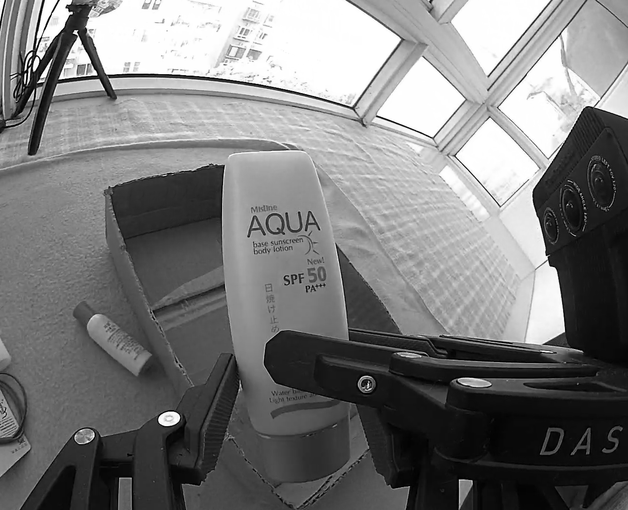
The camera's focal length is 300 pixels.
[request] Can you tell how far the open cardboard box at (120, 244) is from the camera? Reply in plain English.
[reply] About 6.4 inches.
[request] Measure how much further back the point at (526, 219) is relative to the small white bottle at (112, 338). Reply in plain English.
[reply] By about 39.1 inches.
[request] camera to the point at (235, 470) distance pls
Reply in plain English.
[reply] Depth: 6.2 inches.
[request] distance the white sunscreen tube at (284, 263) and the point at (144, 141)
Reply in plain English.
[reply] About 13.5 inches.
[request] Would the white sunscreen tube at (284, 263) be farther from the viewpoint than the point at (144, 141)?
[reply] No
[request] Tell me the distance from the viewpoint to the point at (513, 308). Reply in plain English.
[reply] That's 25.4 inches.
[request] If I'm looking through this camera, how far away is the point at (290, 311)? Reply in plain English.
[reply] Around 4.1 inches.
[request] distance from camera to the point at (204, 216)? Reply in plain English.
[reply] It's about 11.4 inches away.
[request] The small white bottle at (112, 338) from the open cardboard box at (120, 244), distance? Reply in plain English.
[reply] Close to 2.6 inches.
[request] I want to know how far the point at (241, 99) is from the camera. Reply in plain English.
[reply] 22.1 inches or so.
